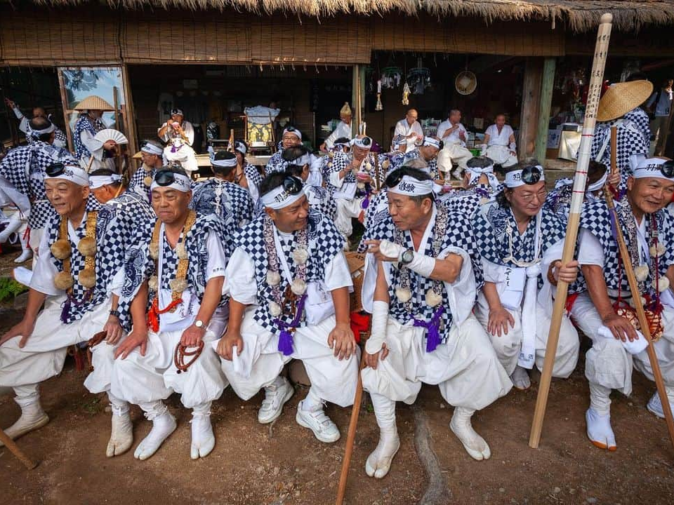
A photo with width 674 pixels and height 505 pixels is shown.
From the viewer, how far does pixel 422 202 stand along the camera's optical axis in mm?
2644

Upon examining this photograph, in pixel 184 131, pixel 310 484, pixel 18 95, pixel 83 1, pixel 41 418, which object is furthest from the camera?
pixel 18 95

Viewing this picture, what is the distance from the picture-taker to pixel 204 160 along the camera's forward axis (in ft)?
32.5

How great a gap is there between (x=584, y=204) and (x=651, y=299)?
32.0 inches

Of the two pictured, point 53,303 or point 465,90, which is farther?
point 465,90

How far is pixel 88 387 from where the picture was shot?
2924 mm

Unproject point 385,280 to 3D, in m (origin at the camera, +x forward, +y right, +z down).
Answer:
(2.80, 0.31, 0.18)

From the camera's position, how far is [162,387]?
2.90 metres

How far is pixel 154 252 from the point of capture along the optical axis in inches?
118

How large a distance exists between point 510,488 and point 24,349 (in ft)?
10.8

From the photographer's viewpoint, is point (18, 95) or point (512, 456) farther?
point (18, 95)

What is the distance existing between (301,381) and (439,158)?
645 cm

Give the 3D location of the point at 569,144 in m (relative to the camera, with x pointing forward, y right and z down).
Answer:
(9.80, 5.32, -2.46)

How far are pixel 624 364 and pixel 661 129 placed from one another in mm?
9142

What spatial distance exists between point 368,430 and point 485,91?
1209 cm

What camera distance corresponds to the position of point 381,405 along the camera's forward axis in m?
2.72

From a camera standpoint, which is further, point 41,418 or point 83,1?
point 83,1

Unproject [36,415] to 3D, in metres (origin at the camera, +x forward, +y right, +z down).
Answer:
(3.15, -2.15, 1.17)

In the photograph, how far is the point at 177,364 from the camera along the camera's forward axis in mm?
2755

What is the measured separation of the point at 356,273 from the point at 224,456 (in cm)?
173

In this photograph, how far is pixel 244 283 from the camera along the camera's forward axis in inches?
113

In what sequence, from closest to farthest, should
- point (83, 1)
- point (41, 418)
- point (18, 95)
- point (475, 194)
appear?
point (41, 418), point (475, 194), point (83, 1), point (18, 95)

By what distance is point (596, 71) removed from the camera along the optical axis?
2.32m
